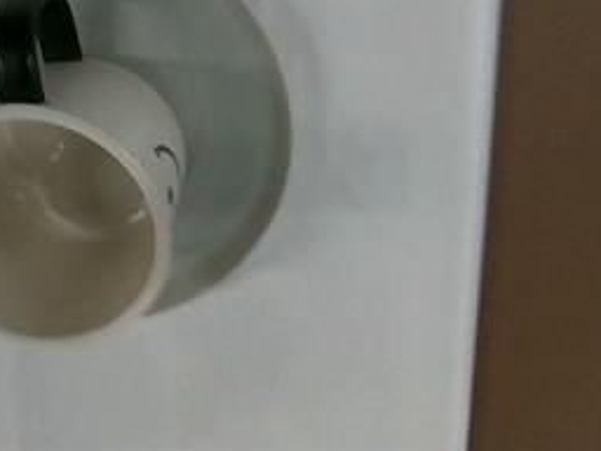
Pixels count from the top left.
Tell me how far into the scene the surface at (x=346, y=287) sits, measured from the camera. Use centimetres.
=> About 42.3 centimetres.
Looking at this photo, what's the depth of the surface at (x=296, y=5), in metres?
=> About 0.367 metres.
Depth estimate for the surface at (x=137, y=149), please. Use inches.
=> About 13.0 inches.
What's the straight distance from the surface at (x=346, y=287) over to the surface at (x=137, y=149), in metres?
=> About 0.136 metres.
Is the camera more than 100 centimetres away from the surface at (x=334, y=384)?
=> Nope.
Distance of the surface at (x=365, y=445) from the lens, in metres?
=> About 0.460 metres.
